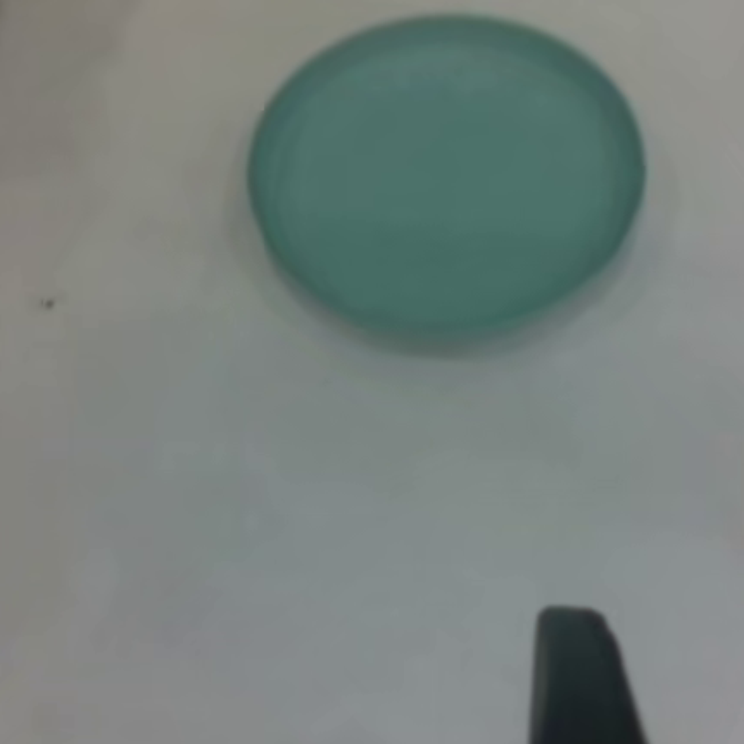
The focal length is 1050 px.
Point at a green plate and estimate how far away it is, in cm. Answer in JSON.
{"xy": [446, 176], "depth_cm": 54.9}
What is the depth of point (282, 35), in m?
0.608
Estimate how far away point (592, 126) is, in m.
0.549
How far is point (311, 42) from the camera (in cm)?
60.4
